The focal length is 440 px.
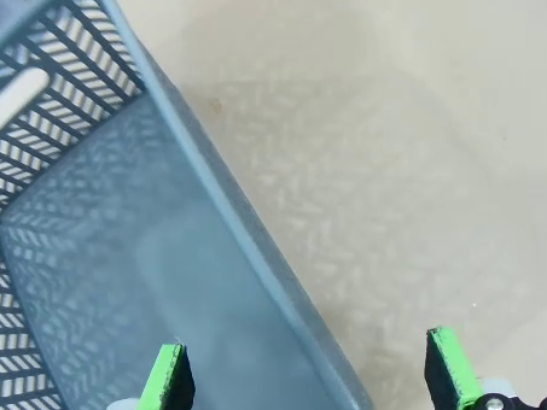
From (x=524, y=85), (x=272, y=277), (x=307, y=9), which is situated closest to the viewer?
(x=272, y=277)

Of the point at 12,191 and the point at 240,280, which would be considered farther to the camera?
the point at 12,191

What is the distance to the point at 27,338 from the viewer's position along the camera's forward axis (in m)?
0.293

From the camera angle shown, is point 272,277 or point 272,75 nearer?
point 272,277

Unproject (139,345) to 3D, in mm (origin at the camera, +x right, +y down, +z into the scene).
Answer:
(-93, 97, 282)

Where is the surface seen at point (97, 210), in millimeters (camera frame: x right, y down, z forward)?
(-131, 4, 308)

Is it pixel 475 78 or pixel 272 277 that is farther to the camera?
pixel 475 78

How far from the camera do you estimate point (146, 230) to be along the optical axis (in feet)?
0.972

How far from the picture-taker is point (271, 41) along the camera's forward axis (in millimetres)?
309

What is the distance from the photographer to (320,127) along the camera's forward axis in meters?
0.288

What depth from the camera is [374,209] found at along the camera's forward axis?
270 mm

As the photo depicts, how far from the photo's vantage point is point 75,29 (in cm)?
23.2

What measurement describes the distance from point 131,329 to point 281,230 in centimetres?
12.6

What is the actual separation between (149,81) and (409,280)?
18.8 cm

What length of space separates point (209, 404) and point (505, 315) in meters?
0.199

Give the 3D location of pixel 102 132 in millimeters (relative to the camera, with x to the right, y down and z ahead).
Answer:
(-134, -57, 320)

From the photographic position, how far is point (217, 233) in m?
0.286

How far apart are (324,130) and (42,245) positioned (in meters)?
0.233

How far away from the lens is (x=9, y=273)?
1.037 ft

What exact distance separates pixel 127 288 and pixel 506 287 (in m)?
0.253

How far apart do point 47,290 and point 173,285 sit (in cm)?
11.2

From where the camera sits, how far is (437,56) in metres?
0.280

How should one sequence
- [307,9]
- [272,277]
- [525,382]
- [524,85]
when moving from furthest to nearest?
1. [307,9]
2. [524,85]
3. [525,382]
4. [272,277]
